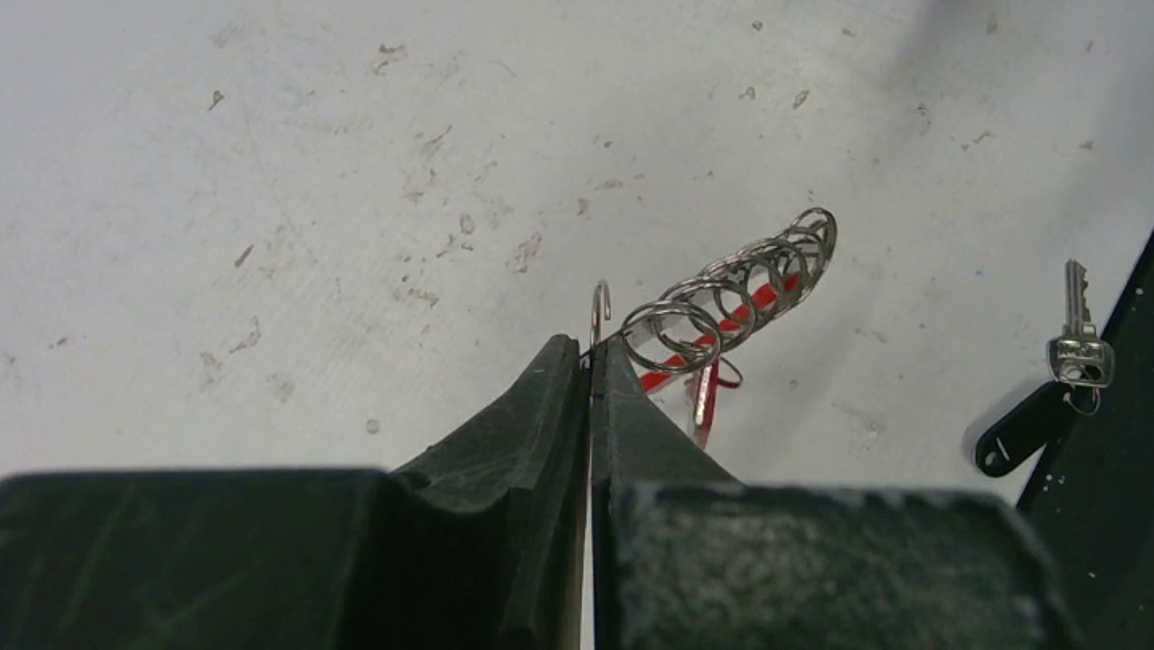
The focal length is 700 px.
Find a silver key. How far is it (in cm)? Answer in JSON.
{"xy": [1079, 351], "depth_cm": 27.9}
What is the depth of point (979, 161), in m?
0.307
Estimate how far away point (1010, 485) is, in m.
0.271
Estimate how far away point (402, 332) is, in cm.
31.7
